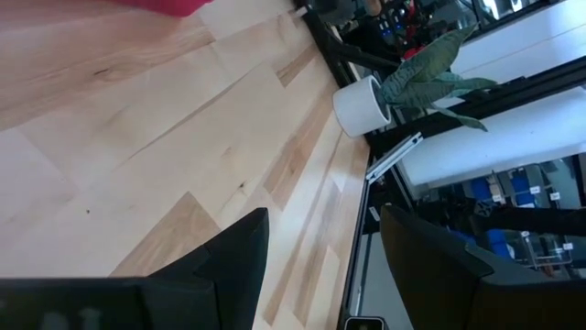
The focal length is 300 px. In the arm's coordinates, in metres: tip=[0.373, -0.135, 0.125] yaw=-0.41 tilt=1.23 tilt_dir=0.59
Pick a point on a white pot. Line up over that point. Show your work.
White pot: pixel (356, 104)
Spot straight below the gripper: (121, 268)
Offset right in the picture ≈ 0.287 m
Offset up in the picture ≈ 0.334 m
Picture right, in the arm's axes = (cos(yaw), sin(yaw)) = (cos(-0.41), sin(-0.41)) = (0.917, -0.399)
Picture up, in the arm's axes = (-sin(yaw), cos(yaw)) = (0.399, 0.917)
Move = offset right × picture right + offset up × picture up = 0.287 × (0.917, -0.399) + 0.334 × (0.399, 0.917) = (0.396, 0.192) m
Goal = tip + move = (0.373, -0.135) + (0.396, 0.192) = (0.769, 0.057) m
Distance to move = √(0.396² + 0.192²) = 0.440 m
Lined up before the move (within 0.02 m)? 0.440 ≥ 0.02, so no
